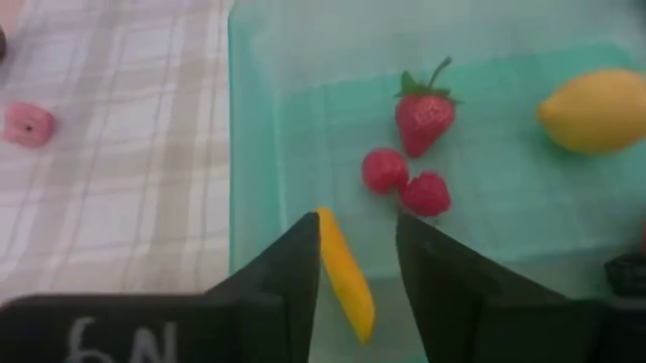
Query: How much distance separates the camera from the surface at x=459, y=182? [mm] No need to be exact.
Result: 189 millimetres
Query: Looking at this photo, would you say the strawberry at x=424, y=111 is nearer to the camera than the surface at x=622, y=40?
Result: yes
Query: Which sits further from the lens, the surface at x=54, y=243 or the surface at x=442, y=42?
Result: the surface at x=442, y=42
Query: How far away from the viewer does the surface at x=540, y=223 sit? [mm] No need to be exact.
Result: 175 millimetres
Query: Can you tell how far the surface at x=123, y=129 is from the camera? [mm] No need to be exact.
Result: 225 millimetres
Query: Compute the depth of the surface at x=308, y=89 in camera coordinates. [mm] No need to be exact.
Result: 227 millimetres
